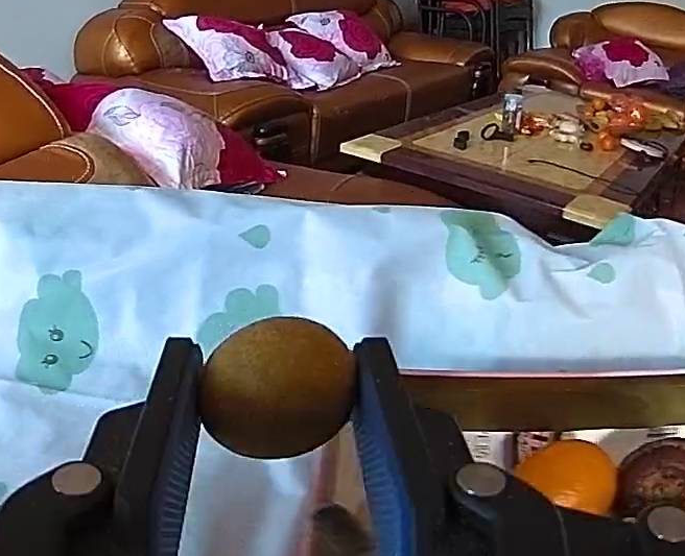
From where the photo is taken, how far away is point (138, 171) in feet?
3.793

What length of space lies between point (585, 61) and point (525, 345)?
347.3cm

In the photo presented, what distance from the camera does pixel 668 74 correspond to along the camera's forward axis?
3.087 metres

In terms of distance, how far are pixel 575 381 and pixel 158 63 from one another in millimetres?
2373

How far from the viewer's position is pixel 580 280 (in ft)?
0.953

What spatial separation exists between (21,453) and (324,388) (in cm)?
18.7

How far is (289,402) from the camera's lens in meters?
0.111

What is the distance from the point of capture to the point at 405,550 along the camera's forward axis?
0.073m

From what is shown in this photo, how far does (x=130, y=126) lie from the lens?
4.158ft

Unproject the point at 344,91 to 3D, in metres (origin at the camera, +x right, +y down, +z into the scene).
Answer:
(0.013, -0.766, 2.571)

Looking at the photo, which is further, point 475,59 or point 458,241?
point 475,59

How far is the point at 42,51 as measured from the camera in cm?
229.7

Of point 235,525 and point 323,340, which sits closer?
point 323,340

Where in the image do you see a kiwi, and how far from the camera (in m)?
[277,403], 0.111 m

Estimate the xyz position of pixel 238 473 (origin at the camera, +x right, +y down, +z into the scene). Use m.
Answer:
(-0.039, 0.078, 0.244)

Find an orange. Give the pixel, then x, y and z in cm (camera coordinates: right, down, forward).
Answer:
(567, 476), at (8.0, 7.1, 21.0)

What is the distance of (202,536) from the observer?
8.42 inches

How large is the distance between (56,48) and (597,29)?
10.126 feet

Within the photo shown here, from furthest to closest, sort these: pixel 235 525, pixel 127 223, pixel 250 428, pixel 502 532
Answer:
pixel 127 223, pixel 235 525, pixel 250 428, pixel 502 532
